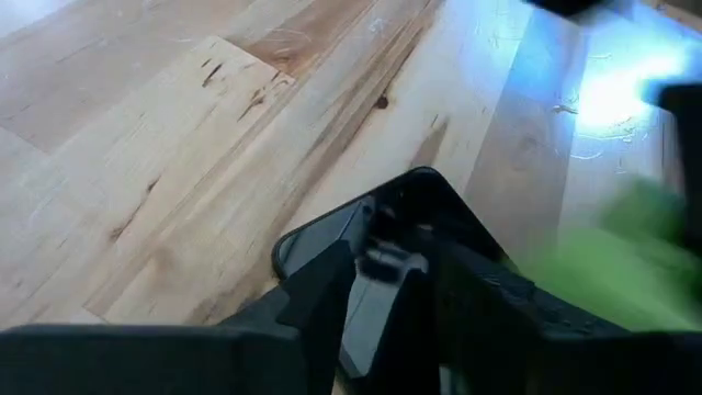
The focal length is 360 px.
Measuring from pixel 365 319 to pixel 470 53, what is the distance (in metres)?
0.15

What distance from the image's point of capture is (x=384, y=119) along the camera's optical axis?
15.7cm

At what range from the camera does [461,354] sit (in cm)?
8.0

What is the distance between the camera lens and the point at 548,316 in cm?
6.3

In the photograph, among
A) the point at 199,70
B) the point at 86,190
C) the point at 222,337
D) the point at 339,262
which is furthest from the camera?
the point at 199,70

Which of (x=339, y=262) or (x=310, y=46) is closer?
(x=339, y=262)

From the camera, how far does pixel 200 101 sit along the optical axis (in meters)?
0.14

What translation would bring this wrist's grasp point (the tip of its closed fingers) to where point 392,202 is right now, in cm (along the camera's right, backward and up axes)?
(0.4, -2.3, 1.9)

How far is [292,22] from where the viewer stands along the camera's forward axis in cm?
16.6

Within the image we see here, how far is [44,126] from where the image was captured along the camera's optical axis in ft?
0.39

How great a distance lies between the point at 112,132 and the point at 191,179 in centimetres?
3.3

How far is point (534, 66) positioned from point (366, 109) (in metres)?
0.12

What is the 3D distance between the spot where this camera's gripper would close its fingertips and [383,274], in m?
0.01

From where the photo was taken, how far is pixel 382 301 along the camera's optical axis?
114 mm

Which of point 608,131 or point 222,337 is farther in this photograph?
point 608,131

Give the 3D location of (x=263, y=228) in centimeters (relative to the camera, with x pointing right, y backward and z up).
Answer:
(-3.1, -12.3, -0.9)

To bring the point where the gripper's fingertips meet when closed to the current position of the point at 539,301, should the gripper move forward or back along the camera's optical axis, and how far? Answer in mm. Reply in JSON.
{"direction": "back", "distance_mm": 40}

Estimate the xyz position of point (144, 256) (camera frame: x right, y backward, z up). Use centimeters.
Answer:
(-6.6, -11.0, -1.7)

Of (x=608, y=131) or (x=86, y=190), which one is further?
(x=608, y=131)

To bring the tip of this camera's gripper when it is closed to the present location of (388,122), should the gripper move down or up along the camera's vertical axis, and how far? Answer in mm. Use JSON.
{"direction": "up", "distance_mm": 54}

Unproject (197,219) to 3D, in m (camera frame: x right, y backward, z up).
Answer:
(-0.053, -0.119, -0.006)

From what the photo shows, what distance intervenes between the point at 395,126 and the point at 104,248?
0.383ft

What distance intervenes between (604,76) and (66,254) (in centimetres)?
28.1

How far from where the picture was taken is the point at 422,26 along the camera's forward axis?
0.621ft

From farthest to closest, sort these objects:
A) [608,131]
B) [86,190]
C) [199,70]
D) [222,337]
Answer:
[608,131], [199,70], [86,190], [222,337]

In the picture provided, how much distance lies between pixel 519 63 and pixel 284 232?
0.17 meters

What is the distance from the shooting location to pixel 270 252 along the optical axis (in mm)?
120
